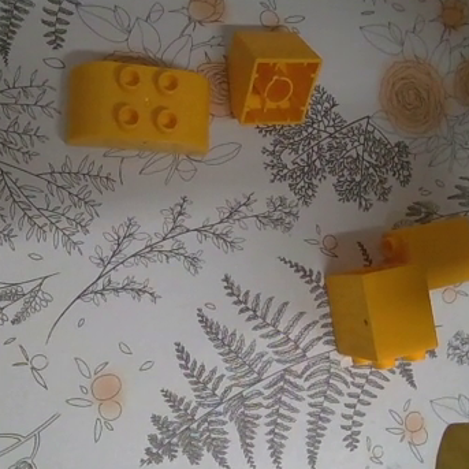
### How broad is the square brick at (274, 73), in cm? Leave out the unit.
3.9

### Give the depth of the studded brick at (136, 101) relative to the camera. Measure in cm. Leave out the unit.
21.8

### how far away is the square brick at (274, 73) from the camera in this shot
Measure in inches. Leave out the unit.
9.1

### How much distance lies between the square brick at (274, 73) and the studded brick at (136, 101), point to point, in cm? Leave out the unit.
6.3

